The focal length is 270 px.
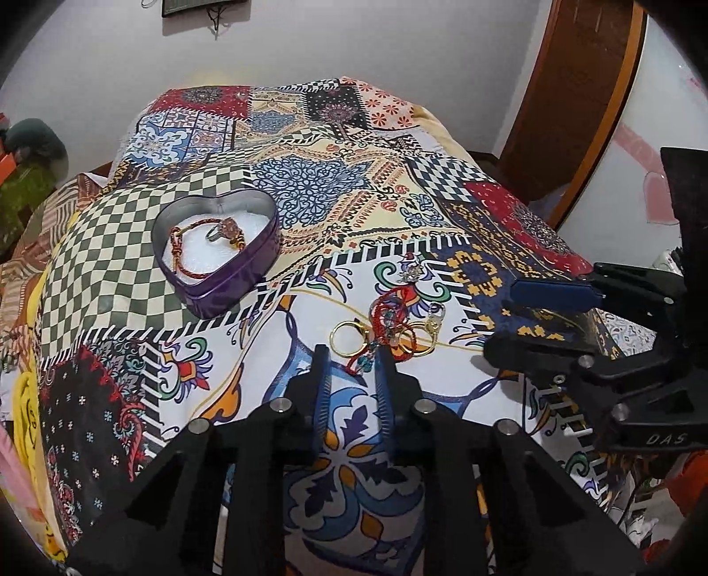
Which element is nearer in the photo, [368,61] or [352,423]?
[352,423]

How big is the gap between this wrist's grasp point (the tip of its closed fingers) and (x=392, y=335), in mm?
22

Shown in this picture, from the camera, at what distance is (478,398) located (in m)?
0.11

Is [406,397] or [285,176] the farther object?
[285,176]

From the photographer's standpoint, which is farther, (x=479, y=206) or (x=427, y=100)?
(x=427, y=100)

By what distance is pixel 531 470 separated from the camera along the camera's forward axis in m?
0.05

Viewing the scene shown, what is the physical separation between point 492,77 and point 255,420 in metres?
2.15

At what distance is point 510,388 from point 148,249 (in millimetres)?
274

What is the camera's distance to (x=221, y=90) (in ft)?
1.62

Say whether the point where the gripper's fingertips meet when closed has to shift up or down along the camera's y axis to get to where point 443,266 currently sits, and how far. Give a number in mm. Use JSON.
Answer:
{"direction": "up", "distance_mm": 48}

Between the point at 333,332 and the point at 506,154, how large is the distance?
2.25 meters

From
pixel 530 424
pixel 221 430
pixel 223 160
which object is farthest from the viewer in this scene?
pixel 223 160

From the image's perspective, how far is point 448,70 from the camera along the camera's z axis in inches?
47.73

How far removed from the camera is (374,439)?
0.10 meters

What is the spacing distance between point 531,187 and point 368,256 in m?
2.00

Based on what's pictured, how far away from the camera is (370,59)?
3.519 feet

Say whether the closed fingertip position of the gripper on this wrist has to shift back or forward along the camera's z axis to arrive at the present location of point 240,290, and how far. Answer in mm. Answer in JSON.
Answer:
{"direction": "forward", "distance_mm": 40}

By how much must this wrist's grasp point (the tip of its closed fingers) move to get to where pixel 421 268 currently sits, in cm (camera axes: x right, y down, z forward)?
(4.4, -4.6, 4.3)

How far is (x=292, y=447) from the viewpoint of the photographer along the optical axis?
6.4 centimetres

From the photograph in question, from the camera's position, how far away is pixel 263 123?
0.49 metres

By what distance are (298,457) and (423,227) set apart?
0.587 feet

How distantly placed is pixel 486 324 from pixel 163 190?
312 millimetres

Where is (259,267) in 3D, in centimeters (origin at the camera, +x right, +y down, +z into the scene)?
(-6.6, -1.3, 18.0)

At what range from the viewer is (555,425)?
89 millimetres

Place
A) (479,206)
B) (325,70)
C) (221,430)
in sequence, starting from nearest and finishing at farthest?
(221,430) < (479,206) < (325,70)

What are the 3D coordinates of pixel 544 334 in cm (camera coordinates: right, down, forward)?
(12.0, 3.1, 14.0)

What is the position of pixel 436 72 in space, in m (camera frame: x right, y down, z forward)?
(0.492, -1.288, 1.215)
